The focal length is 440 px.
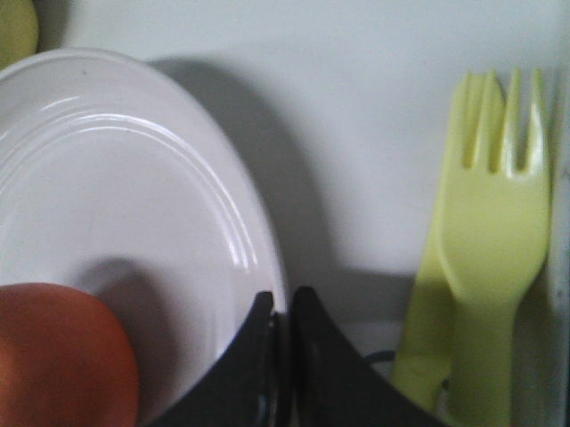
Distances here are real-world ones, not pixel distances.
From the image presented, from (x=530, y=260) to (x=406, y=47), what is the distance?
71 mm

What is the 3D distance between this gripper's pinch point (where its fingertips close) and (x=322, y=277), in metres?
0.019

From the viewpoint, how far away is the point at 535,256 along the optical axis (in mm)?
98

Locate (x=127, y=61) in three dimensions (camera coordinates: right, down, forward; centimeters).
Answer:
(-5.2, -4.7, 14.8)

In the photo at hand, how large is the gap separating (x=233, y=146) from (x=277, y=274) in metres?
0.057

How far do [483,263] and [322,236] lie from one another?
0.046m

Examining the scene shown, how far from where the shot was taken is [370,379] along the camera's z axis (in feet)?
0.238

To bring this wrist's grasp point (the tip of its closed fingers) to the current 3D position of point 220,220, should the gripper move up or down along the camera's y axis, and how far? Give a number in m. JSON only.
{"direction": "up", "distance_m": 0.026}

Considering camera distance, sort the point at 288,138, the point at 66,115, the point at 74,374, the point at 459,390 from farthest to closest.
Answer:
1. the point at 66,115
2. the point at 288,138
3. the point at 74,374
4. the point at 459,390

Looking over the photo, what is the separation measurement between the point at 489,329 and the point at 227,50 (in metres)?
0.128

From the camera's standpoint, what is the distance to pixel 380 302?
0.121 meters

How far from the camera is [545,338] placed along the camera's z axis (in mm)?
95

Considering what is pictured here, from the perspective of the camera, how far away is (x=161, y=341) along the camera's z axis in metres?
0.150

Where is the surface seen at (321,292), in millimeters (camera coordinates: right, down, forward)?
(11, 26, 130)

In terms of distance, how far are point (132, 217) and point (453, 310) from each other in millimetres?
114

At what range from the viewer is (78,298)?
14.6cm

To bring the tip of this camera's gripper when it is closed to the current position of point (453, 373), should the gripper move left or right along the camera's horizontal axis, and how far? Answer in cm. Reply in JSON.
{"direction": "right", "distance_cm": 3.6}

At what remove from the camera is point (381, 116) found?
0.132 metres

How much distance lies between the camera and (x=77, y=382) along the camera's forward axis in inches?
4.79

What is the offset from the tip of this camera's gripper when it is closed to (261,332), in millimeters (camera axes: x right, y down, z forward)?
(-7, -5, -26)

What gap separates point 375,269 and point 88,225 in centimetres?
11.3

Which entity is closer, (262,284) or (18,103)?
(262,284)

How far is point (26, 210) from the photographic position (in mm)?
187

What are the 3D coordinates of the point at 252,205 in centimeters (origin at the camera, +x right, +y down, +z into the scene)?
(-0.9, 0.1, 13.3)

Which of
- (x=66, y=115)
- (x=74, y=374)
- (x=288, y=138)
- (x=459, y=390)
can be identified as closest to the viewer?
(x=459, y=390)

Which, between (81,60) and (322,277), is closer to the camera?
(322,277)
